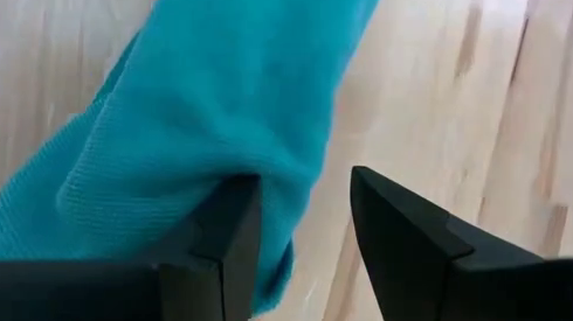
Question: Determine how far the end effector tips are from the cloth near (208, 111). (Unit: centimeters) Number only.
Answer: 3.7

